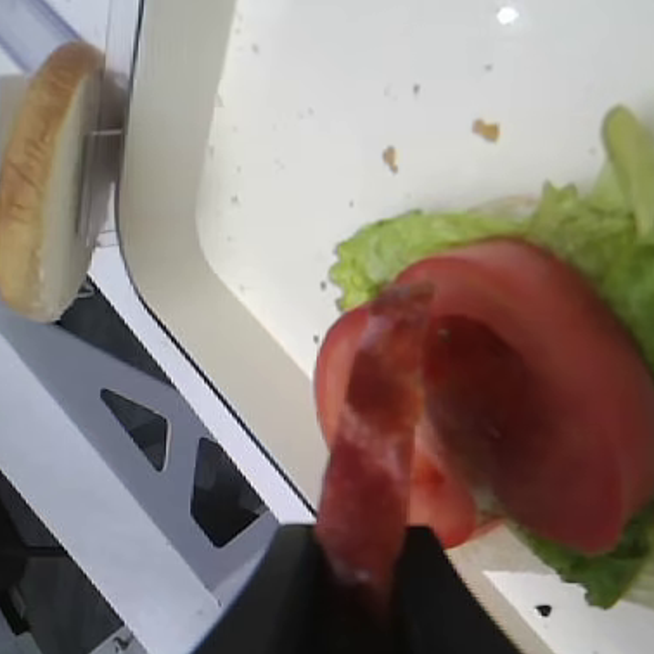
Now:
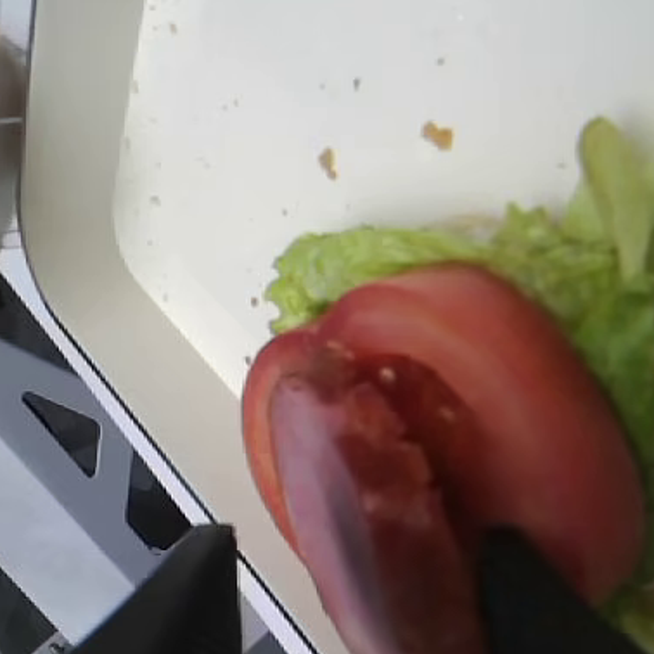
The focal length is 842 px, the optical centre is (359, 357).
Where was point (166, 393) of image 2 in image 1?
[243, 370]
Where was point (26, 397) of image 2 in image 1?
[104, 393]
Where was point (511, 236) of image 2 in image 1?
[546, 210]
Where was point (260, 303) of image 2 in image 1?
[328, 286]
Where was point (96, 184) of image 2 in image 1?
[182, 188]
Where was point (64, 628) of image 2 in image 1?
[131, 619]
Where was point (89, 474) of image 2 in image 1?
[158, 469]
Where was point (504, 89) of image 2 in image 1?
[542, 88]
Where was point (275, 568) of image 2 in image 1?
hidden
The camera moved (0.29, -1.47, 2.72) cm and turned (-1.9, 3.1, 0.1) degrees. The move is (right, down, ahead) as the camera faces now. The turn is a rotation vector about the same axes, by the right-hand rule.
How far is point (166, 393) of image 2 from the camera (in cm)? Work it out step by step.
Same point in image 1: (243, 370)
Lens distortion: small
Corrected for the turn = (243, 370) rotated by (1.9, -3.1, -0.1) degrees = (196, 342)
Shift in y = 342 - 393 = -51 px
Pixels from centre = 342 - 357 = -15 px
Depth = (focal length * move down - pixels from centre * move ahead) / shift = (842 * (-1.47) - (-15) * 2.72) / (-51) = (-1237.74 - (-40.8)) / (-51) = -1196.94 / (-51) = 23.5 cm
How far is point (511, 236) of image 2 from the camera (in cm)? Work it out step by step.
Same point in image 1: (546, 210)
Lens distortion: small
Corrected for the turn = (546, 210) rotated by (1.9, -3.1, -0.1) degrees = (499, 182)
Shift in y = 182 - 236 = -54 px
Pixels from centre = 182 - 357 = -175 px
Depth = (focal length * move down - pixels from centre * move ahead) / shift = (842 * (-1.47) - (-175) * 2.72) / (-54) = (-1237.74 - (-476)) / (-54) = -761.74 / (-54) = 14.1 cm
